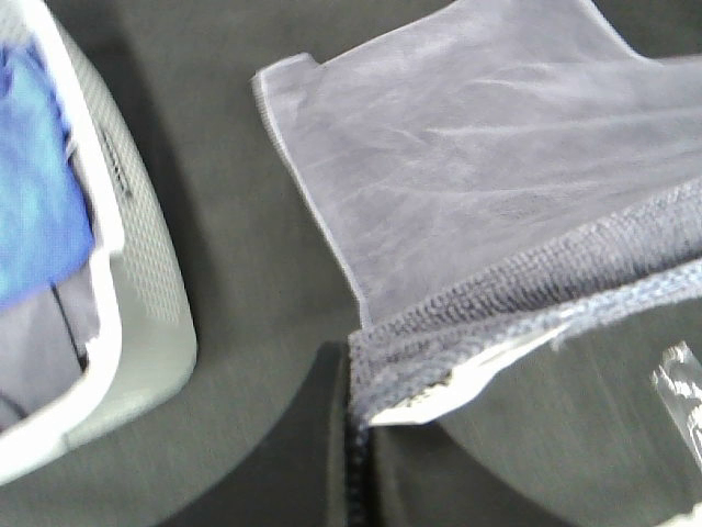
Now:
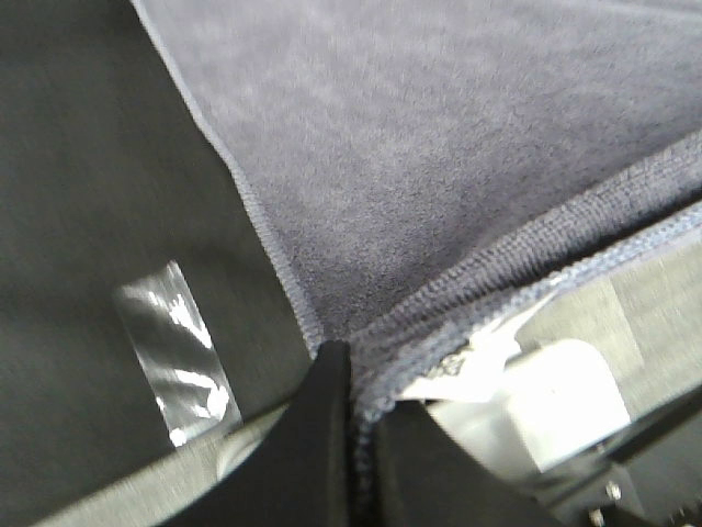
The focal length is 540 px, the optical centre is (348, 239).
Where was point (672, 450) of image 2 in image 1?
out of view
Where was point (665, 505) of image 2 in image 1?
out of view
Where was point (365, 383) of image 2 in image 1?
on the gripper
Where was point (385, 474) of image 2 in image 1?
on the gripper
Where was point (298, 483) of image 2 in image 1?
on the gripper
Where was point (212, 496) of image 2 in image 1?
on the gripper
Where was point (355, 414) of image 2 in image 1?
on the gripper
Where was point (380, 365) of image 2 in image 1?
on the gripper
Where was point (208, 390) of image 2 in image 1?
out of view
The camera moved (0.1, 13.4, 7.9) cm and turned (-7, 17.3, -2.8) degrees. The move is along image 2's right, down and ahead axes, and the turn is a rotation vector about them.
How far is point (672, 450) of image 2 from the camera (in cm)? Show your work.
Match in image 1: out of view, so can't triangulate
Depth ≈ 46.6 cm
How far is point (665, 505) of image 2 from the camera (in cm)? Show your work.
Match in image 1: out of view, so can't triangulate
Depth ≈ 45.8 cm
